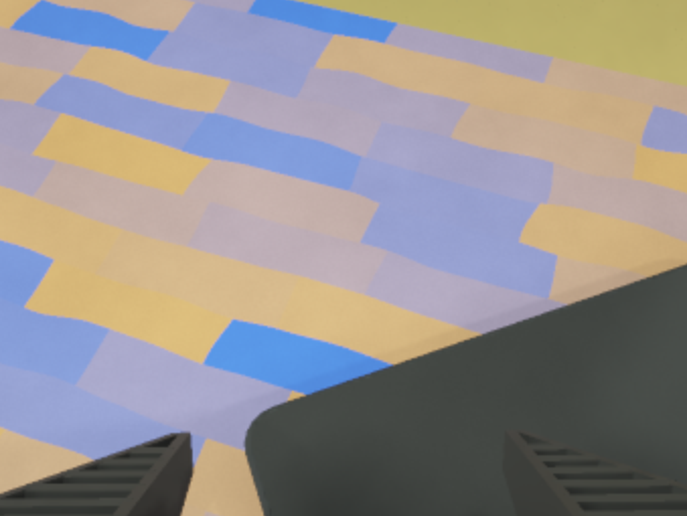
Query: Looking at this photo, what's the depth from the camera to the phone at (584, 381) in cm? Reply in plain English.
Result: Estimated at 18.8 cm.
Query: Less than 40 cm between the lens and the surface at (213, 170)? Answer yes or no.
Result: Yes.
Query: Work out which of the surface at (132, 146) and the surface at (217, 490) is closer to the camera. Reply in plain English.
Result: The surface at (217, 490) is closest.
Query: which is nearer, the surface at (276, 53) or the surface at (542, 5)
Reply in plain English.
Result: I'd say the surface at (276, 53).
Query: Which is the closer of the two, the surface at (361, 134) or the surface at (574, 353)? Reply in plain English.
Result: The surface at (574, 353) is nearer the lens.
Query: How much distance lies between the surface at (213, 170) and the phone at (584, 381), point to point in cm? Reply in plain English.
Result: That's roughly 13.7 cm.
